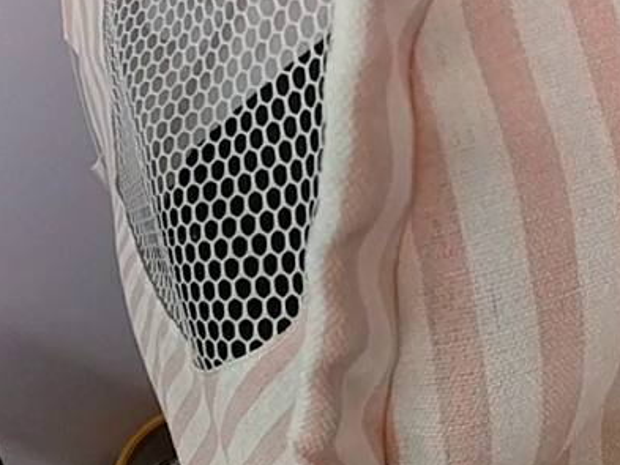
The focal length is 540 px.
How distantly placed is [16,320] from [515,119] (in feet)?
2.094

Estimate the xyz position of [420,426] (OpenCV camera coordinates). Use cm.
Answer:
(1.9, 3.3, 8.7)

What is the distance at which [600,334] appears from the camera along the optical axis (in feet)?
0.285

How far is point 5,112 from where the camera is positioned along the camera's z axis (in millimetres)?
517

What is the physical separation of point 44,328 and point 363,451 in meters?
0.617

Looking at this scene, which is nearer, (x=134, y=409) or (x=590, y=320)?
(x=590, y=320)

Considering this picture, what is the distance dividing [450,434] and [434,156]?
47 millimetres

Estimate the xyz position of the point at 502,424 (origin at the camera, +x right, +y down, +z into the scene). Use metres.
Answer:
(0.034, 0.034, 0.086)

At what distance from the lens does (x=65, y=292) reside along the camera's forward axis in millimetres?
601

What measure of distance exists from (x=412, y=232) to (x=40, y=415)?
0.689 m

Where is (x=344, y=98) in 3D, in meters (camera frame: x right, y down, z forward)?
(0.005, -0.019, 0.077)

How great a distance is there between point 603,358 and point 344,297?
0.171 ft

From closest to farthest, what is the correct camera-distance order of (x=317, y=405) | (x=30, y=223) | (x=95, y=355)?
(x=317, y=405)
(x=30, y=223)
(x=95, y=355)

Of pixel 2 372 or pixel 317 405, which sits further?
pixel 2 372

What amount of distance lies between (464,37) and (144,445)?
2.305 ft

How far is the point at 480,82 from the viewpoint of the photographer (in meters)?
0.084

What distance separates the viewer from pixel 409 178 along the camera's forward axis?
0.085 metres

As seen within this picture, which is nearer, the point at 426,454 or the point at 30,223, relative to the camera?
the point at 426,454

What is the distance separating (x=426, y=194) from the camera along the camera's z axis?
8.6cm

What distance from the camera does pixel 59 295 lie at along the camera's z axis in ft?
1.959

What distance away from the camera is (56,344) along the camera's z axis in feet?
1.995

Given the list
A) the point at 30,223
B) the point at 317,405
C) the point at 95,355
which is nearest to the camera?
the point at 317,405

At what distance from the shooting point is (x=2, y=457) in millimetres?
601
